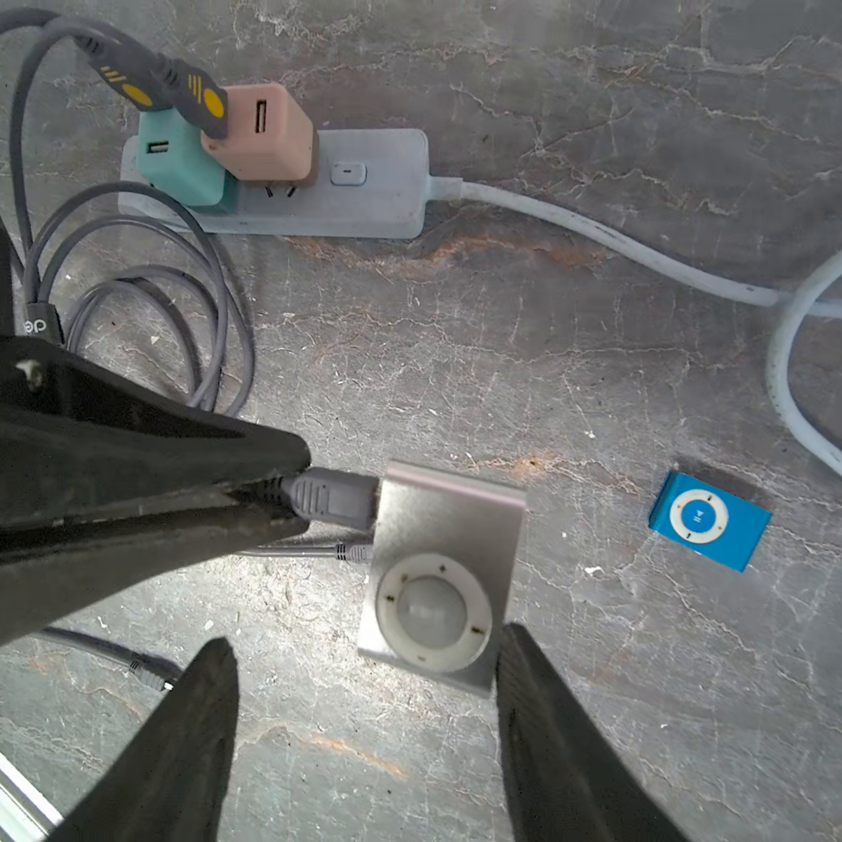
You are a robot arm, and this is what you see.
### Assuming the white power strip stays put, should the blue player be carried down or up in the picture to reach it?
Up

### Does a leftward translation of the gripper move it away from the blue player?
Yes

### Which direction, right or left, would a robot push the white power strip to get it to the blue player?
Right

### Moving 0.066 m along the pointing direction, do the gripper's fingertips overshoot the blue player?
No

